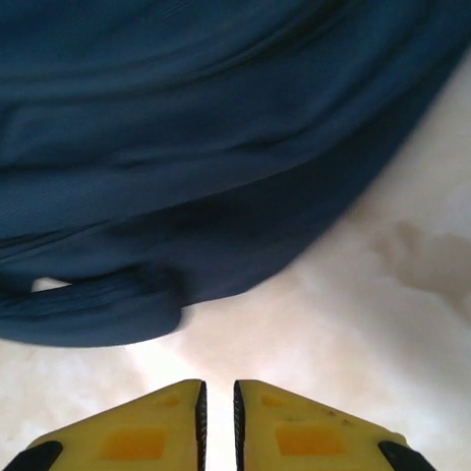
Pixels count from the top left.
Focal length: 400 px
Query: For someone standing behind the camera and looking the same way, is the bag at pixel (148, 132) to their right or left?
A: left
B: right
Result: A
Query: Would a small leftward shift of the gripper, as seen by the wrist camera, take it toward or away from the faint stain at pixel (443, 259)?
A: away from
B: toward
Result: A
